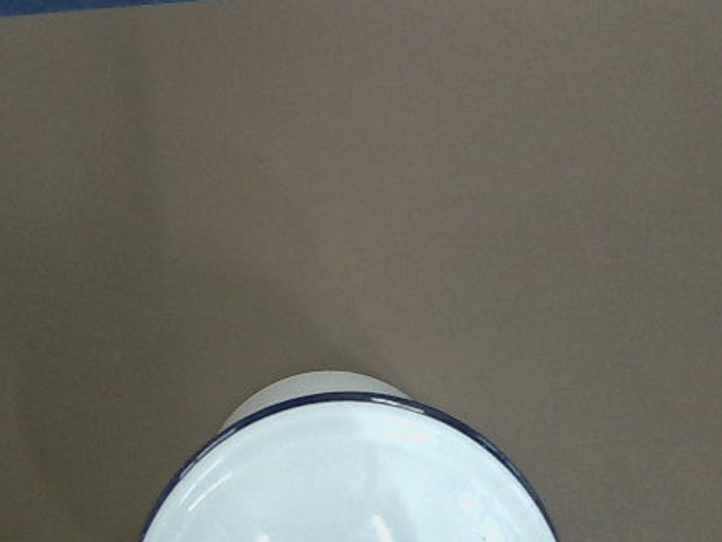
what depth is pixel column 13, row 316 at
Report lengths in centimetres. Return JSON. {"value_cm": 27}
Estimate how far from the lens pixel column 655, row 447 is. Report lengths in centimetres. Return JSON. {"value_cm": 30}
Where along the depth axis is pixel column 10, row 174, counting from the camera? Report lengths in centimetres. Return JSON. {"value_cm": 27}
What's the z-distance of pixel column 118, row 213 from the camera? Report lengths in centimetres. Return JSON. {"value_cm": 28}
